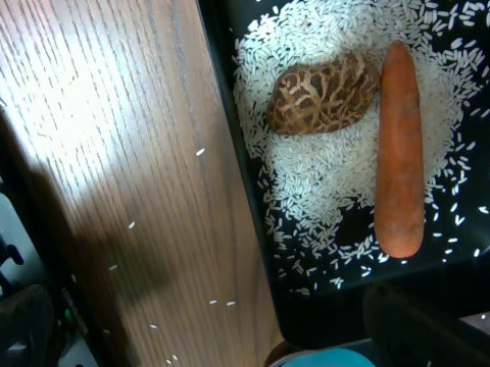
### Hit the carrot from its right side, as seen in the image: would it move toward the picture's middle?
yes

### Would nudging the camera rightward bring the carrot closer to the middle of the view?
yes

